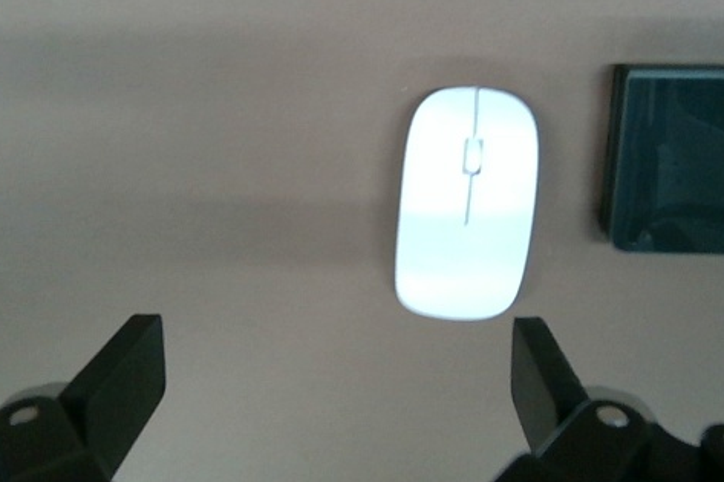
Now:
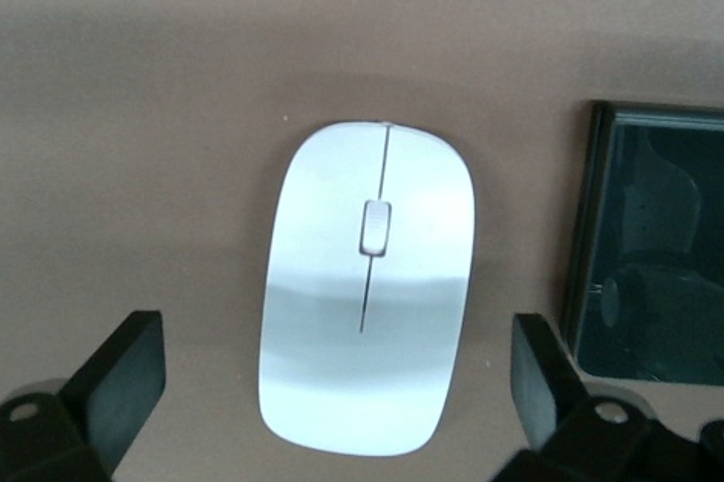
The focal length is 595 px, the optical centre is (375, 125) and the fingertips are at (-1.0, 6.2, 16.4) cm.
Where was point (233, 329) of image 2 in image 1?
[372, 242]
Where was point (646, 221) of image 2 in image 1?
[655, 144]
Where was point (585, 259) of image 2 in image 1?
[613, 173]
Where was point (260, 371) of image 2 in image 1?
[397, 266]
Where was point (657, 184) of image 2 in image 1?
[660, 118]
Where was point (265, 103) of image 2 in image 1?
[387, 80]
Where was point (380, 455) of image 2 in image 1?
[478, 318]
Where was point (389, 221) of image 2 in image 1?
[482, 150]
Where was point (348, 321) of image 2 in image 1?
[457, 220]
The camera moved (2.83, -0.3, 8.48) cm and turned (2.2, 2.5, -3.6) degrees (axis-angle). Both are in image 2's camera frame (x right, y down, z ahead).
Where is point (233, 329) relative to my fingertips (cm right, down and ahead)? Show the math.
Match in image 1: (372, 242)
Lens distortion: small
Corrected for the turn = (372, 242) rotated by (-2.2, -2.5, 3.6) degrees = (338, 265)
Disparity in x = 338 - 233 = 105 px
Pixels from centre = 338 - 375 = -37 px
Depth = (focal length × move right - pixels from centre × move ahead) / disparity = (595 × 2.83 - (-37) × 8.48) / 105 = (1683.85 - (-313.76)) / 105 = 1997.61 / 105 = 19.0 cm
Right of the camera = (x - centre x) × depth / focal length = (233 - 375) × 19.0 / 595 = -4.5 cm
Down from the camera = (y - centre y) × depth / focal length = (329 - 125) × 19.0 / 595 = 6.5 cm
Offset = (right, down, depth) - fingertips = (-4.5, 6.5, 19.0) - (-1.0, 6.2, 16.4) = (-3.5, 0.3, 2.6) cm
Would the fingertips close on that exact spot? no
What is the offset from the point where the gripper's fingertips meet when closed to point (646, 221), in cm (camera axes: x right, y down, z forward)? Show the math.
Match in image 1: (655, 144)
Lens distortion: small
Corrected for the turn = (655, 144) rotated by (-2.2, -2.5, 3.6) degrees = (622, 183)
Disparity in y = 183 - 221 = -38 px
Pixels from centre = 183 - 125 = 58 px
Depth = (focal length × move down - pixels from centre × move ahead) / disparity = (595 × (-0.3) - 58 × 8.48) / (-38) = (-178.5 - 491.84) / (-38) = -670.34 / (-38) = 17.6 cm
Right of the camera = (x - centre x) × depth / focal length = (646 - 375) × 17.6 / 595 = 8.0 cm
Down from the camera = (y - centre y) × depth / focal length = (221 - 125) × 17.6 / 595 = 2.8 cm
Offset = (right, down, depth) - fingertips = (8.0, 2.8, 17.6) - (-1.0, 6.2, 16.4) = (9.0, -3.4, 1.2) cm
Would the fingertips close on that exact spot? no
